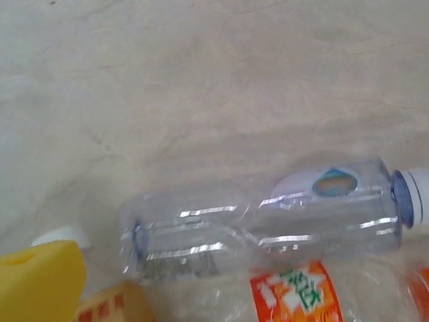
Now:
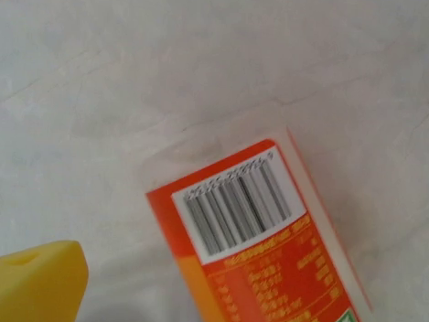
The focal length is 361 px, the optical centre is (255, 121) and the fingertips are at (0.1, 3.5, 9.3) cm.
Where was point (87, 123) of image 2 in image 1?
[323, 32]
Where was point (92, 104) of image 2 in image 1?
[328, 20]
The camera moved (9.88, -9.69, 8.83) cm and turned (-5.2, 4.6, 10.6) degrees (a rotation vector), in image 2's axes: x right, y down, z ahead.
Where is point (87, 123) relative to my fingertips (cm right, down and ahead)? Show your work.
Same point in image 1: (323, 32)
Lens distortion: small
With the camera's turn undone = (323, 32) rotated by (5.2, -4.6, -10.6) degrees = (274, -11)
Parallax in x = 274 - 87 = 187 px
Pixels from centre = 274 - 255 = 19 px
Depth = (focal length * move right - pixels from centre * move ahead) / parallax = (361 * 9.88 - 19 * 8.83) / 187 = (3566.68 - 167.77) / 187 = 3398.91 / 187 = 18.2 cm
Right of the camera = (x - centre x) * depth / focal length = (87 - 255) * 18.2 / 361 = -8.5 cm
Down from the camera = (y - centre y) * depth / focal length = (123 - 121) * 18.2 / 361 = 0.1 cm
From the fingertips = (right, down, depth) - fingertips = (-8.5, 0.1, 18.2) - (0.1, 3.5, 9.3) = (-8.6, -3.4, 8.9) cm
Between the fingers? no
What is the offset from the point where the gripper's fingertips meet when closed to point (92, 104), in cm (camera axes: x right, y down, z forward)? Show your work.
Same point in image 1: (328, 20)
Lens distortion: small
With the camera's turn undone = (328, 20) rotated by (5.2, -4.6, -10.6) degrees = (277, -24)
Parallax in x = 277 - 92 = 185 px
Pixels from centre = 277 - 255 = 22 px
Depth = (focal length * move right - pixels from centre * move ahead) / parallax = (361 * 9.88 - 22 * 8.83) / 185 = (3566.68 - 194.26) / 185 = 3372.42 / 185 = 18.2 cm
Right of the camera = (x - centre x) * depth / focal length = (92 - 255) * 18.2 / 361 = -8.2 cm
Down from the camera = (y - centre y) * depth / focal length = (104 - 121) * 18.2 / 361 = -0.9 cm
From the fingertips = (right, down, depth) - fingertips = (-8.2, -0.9, 18.2) - (0.1, 3.5, 9.3) = (-8.3, -4.4, 8.9) cm
Between the fingers? no
